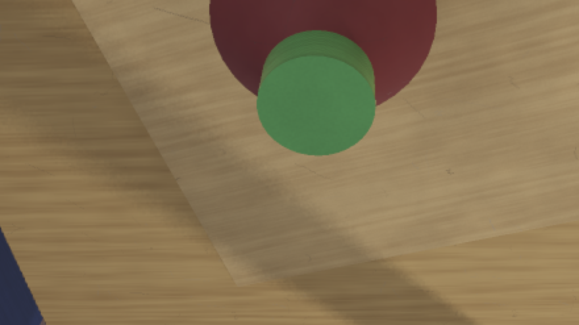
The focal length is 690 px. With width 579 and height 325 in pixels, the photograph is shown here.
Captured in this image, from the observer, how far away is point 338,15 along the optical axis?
0.182 m

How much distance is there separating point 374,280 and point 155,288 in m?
0.143

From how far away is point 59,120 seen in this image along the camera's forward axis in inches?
14.99

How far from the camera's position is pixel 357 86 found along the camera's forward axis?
0.559ft

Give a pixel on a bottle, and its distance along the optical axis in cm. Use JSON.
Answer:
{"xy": [323, 34], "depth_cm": 17.5}

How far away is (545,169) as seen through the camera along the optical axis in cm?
37.3

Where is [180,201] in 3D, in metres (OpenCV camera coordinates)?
(-0.063, 0.023, 0.411)

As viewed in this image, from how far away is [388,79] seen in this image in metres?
0.202

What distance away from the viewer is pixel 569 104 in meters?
0.347

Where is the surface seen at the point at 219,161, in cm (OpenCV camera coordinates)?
(-3.9, -0.1, 38.6)

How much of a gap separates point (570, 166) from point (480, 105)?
0.066m

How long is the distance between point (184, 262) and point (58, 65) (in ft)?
0.486

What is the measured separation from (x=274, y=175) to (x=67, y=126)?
11.4cm

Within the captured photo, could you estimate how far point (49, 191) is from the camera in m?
0.413

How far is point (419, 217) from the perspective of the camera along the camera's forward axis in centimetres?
40.1
